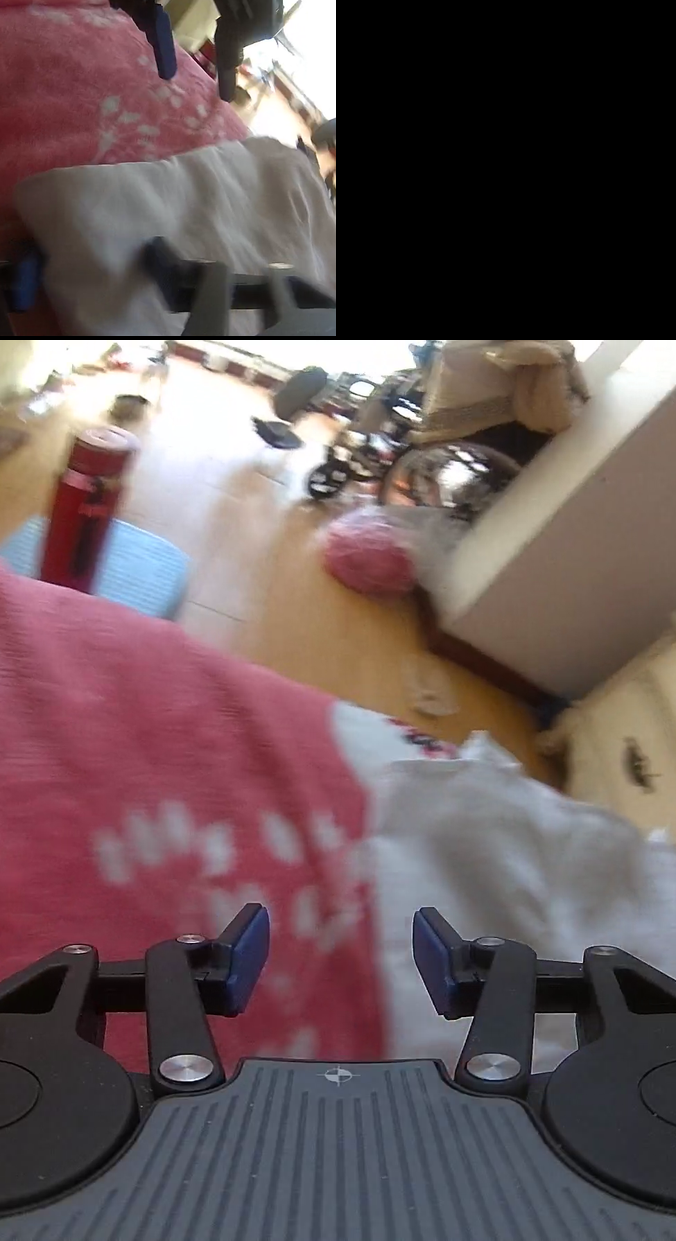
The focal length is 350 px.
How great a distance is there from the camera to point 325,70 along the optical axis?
264.1 centimetres

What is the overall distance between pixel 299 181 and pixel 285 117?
2321mm

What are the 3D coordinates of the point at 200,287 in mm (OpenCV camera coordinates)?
(9, 30, 86)

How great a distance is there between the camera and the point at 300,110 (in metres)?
2.779

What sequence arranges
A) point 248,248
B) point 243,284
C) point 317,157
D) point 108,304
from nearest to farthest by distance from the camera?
point 243,284 < point 108,304 < point 248,248 < point 317,157

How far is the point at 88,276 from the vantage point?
11.6 cm

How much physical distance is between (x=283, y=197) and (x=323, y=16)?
2883mm

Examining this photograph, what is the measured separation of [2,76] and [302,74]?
2951 millimetres

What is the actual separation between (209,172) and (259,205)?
0.152ft

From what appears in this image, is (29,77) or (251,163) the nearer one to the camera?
(29,77)

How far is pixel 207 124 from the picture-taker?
10.41 inches

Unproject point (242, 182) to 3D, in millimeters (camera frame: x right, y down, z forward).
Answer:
(48, 9, 224)

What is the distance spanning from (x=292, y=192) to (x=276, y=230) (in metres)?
0.043

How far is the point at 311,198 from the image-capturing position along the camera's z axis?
0.277 meters

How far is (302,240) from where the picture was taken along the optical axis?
8.80 inches

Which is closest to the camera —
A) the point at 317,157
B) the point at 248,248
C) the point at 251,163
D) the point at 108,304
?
the point at 108,304

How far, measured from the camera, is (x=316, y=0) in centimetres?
251.2

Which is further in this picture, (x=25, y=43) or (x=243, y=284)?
(x=25, y=43)

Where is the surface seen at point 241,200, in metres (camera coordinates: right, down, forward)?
(0.045, 0.019, 0.210)

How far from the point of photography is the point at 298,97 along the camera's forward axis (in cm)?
276.6

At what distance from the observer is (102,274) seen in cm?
11.8

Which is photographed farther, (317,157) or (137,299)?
(317,157)

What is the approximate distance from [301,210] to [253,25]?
133mm
